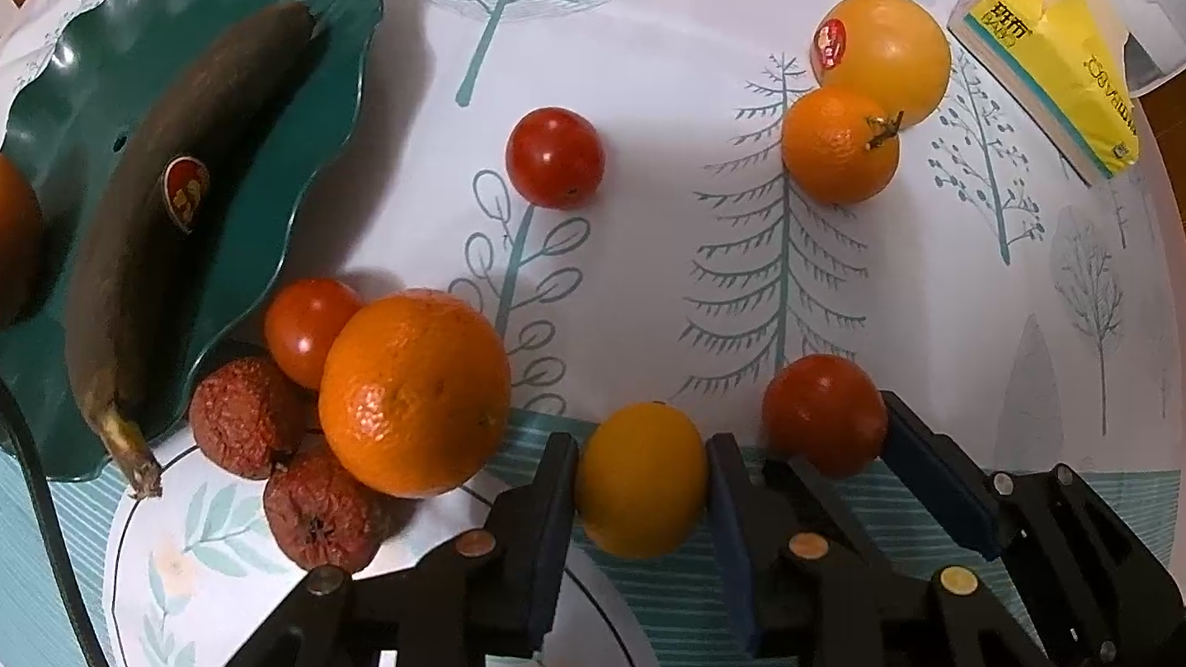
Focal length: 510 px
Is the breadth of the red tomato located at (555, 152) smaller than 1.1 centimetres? No
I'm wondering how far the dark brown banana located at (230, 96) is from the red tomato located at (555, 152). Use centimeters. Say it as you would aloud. Ten centimetres
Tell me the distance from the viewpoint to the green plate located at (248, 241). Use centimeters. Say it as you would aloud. Eleven centimetres
